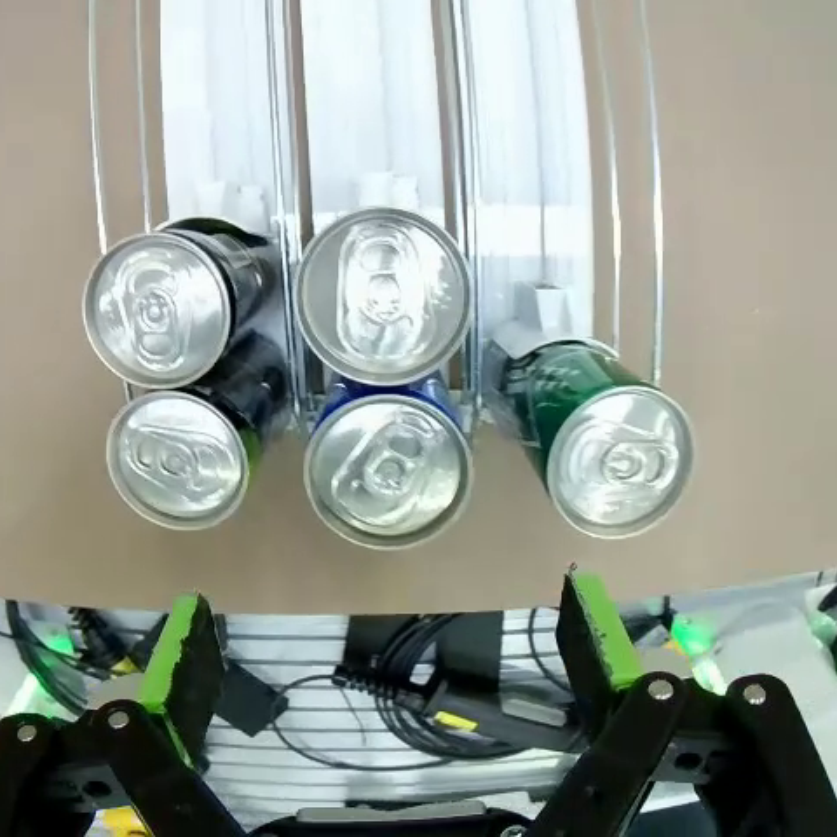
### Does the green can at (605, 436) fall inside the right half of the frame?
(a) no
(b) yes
(b) yes

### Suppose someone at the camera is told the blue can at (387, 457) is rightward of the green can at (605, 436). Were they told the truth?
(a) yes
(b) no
(b) no

